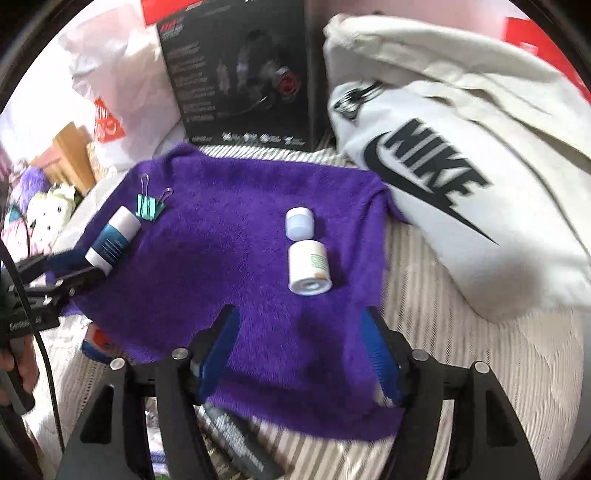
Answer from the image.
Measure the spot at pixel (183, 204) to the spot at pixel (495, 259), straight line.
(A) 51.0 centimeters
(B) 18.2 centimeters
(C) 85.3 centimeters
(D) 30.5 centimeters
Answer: (D)
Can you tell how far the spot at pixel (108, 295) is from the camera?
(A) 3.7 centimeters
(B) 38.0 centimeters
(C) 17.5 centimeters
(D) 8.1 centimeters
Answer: (C)
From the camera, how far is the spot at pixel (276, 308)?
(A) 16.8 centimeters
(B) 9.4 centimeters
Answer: (A)
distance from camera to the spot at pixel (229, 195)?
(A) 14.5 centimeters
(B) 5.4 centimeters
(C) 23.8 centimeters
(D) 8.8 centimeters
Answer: (C)
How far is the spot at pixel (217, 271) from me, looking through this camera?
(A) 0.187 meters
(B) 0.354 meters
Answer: (A)
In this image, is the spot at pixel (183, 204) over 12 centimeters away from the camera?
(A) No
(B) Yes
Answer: (B)
